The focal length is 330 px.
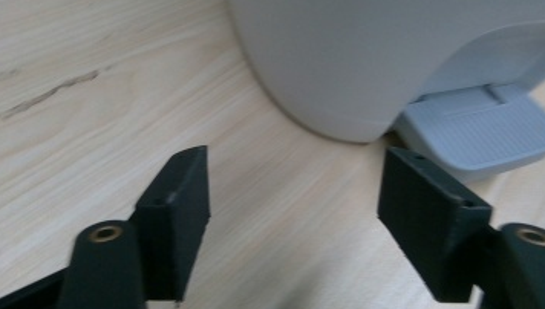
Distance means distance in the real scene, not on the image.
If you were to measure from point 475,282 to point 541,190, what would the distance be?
0.130 m

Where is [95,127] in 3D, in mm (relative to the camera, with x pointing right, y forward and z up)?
(-83, 154, 13)

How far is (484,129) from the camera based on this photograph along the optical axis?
0.145 m

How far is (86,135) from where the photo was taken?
15.1cm

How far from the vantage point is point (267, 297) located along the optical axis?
12.5 centimetres

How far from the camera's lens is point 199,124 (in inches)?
6.38

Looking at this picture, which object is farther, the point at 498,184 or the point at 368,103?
the point at 498,184

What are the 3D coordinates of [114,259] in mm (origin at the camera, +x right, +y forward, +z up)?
(-29, 60, -19)

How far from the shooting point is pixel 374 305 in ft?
0.421

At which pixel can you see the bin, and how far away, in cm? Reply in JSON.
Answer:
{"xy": [401, 34], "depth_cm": 11.3}

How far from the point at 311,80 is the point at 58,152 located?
0.116m

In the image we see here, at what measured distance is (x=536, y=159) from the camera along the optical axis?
0.145 m

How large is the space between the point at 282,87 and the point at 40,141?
4.46 inches

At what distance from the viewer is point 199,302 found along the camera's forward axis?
0.122 metres

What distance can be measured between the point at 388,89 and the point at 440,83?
1.14 inches

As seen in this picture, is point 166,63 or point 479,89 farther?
point 166,63

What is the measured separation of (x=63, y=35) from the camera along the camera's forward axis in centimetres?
18.2

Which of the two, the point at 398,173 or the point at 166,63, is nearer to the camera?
the point at 398,173
